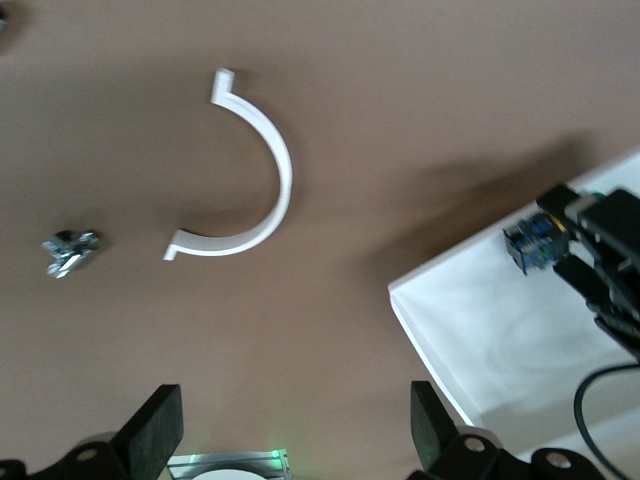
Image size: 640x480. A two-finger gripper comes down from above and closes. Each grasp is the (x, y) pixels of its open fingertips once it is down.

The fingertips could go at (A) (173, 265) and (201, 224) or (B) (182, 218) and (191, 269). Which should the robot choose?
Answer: A

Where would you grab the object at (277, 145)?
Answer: [[264, 197], [295, 209]]

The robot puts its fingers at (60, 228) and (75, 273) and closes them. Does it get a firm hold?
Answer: Yes

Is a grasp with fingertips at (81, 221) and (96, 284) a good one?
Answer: No

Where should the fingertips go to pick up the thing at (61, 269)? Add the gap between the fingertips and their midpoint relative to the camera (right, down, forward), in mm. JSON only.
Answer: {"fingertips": [[42, 228], [92, 263]], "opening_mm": 57, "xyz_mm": [-262, 2, 395]}

